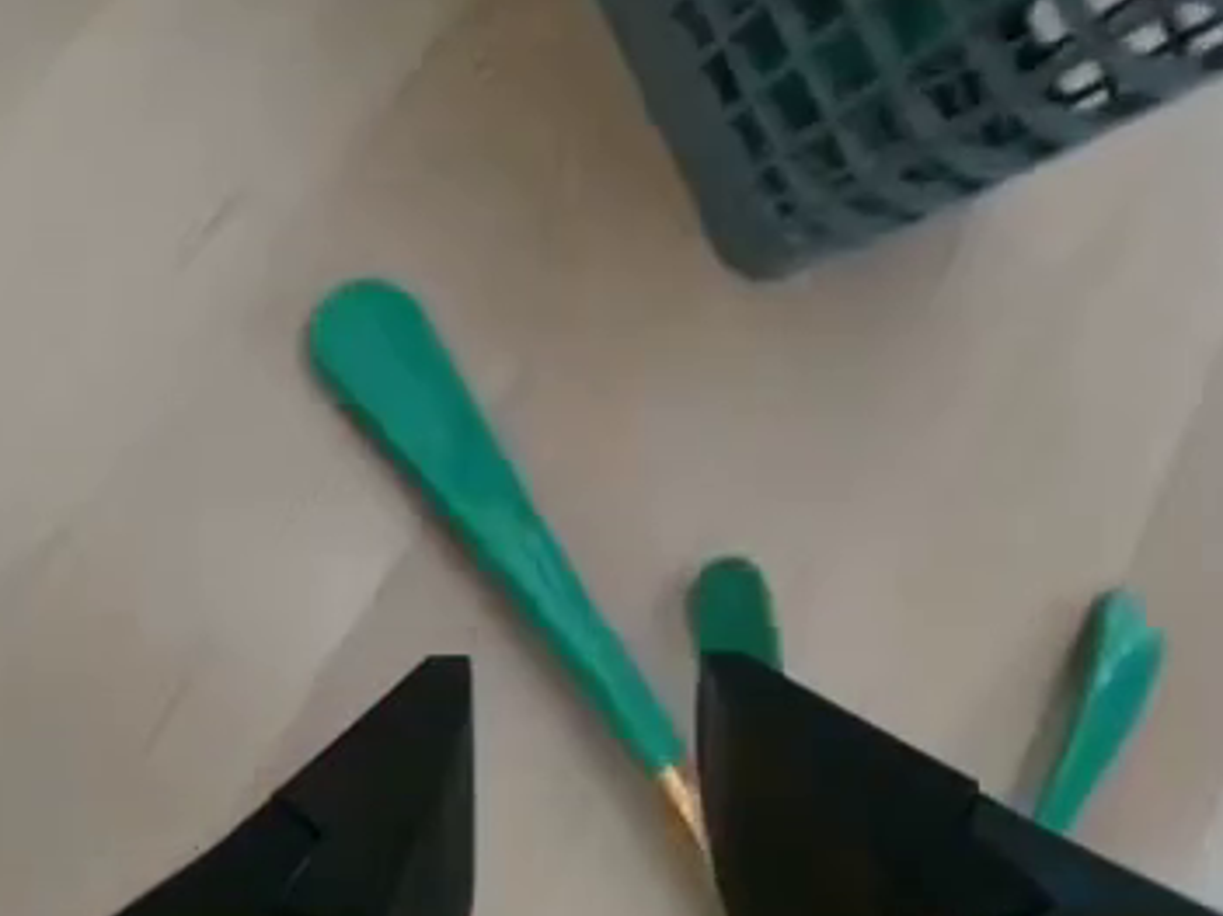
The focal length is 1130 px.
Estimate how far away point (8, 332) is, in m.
0.183
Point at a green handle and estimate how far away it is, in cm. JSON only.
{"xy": [381, 356], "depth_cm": 19.8}
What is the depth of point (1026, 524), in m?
0.244
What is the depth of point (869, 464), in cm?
23.3
